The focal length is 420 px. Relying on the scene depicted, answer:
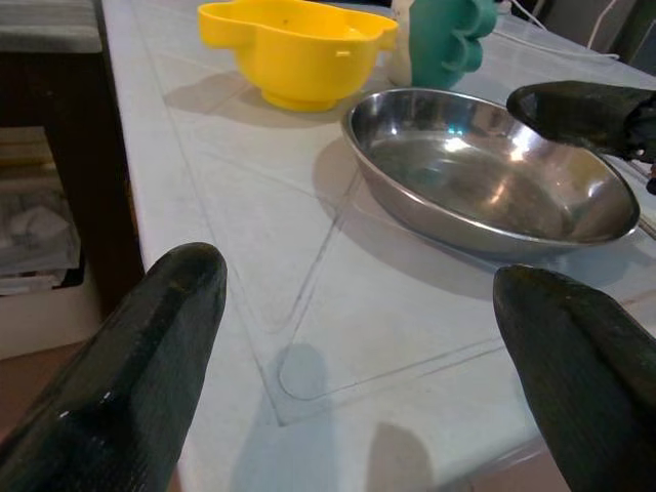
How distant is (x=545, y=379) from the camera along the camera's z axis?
7.9 centimetres

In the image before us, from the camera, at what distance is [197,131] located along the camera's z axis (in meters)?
0.259

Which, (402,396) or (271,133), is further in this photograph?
(271,133)

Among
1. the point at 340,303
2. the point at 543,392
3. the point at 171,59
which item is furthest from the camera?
the point at 171,59

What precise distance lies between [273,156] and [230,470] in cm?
17.8

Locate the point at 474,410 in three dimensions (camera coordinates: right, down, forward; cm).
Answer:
(5.2, 5.9, 15.0)

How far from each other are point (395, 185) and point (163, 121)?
0.521ft

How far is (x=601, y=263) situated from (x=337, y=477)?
7.33 inches

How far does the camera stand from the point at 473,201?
0.250 m

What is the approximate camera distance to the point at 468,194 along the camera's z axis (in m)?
0.254

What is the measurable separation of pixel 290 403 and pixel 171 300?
3.20 inches

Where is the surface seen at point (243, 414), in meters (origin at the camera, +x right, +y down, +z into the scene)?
(-0.028, 0.054, 0.133)

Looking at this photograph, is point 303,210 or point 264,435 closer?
point 264,435

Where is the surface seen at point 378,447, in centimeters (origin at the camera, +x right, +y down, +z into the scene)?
(1.5, 6.5, 13.4)

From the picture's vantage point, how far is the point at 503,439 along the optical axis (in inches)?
5.65

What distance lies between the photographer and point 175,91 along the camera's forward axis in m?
0.296

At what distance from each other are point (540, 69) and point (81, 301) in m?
0.899

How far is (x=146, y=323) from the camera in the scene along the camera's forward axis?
0.065 meters

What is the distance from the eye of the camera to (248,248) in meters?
0.190

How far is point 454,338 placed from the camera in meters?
0.173

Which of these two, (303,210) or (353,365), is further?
(303,210)

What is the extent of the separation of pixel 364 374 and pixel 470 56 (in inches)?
10.70

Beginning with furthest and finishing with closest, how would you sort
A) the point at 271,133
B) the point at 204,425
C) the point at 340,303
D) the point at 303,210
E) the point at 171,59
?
1. the point at 171,59
2. the point at 271,133
3. the point at 303,210
4. the point at 340,303
5. the point at 204,425
